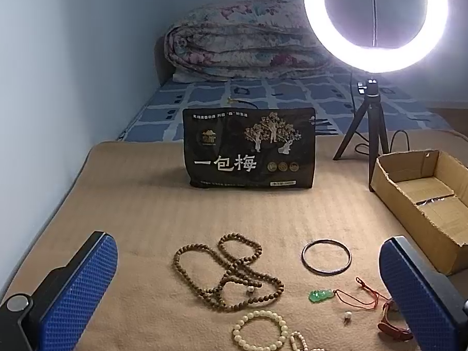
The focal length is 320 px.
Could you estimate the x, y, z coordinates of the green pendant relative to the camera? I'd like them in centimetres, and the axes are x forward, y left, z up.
(35.8, -9.3, -18.5)
